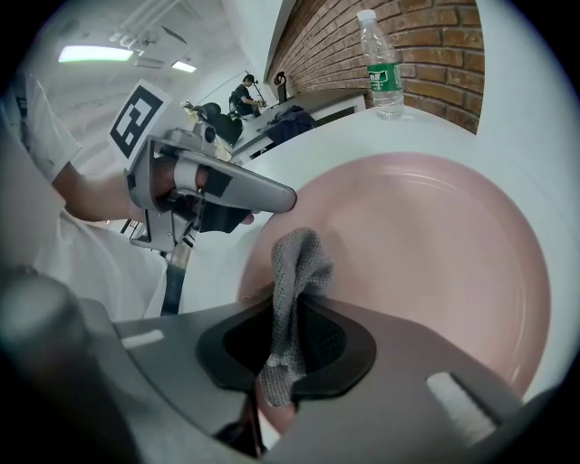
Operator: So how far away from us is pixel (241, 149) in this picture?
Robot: 25.6 in
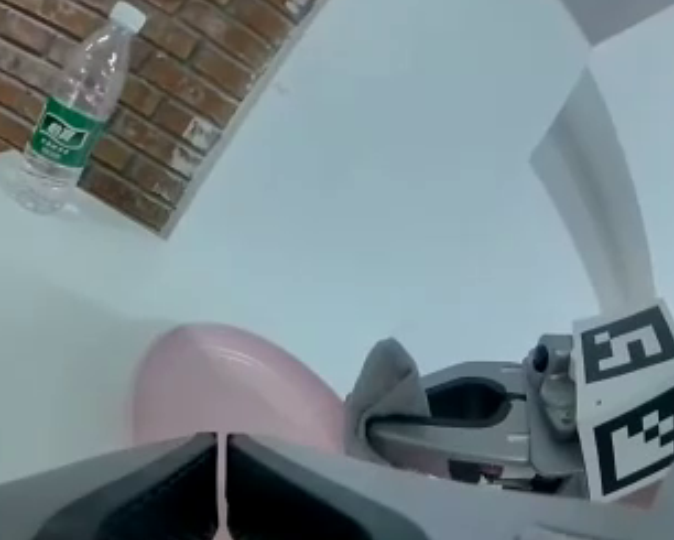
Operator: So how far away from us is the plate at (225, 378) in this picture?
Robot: 10.6 in
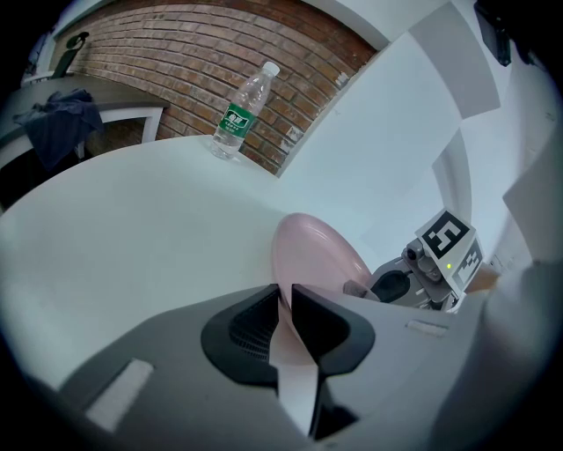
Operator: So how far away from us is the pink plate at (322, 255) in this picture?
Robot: 9.2 in
